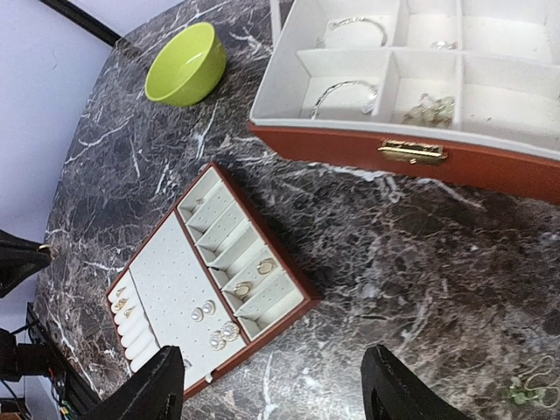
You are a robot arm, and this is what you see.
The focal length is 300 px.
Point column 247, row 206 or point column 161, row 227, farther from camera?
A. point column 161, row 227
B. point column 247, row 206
A.
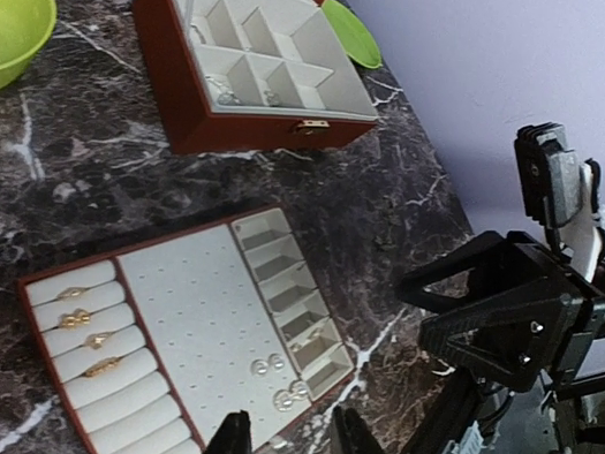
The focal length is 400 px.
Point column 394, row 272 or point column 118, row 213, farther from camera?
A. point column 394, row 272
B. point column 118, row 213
A.
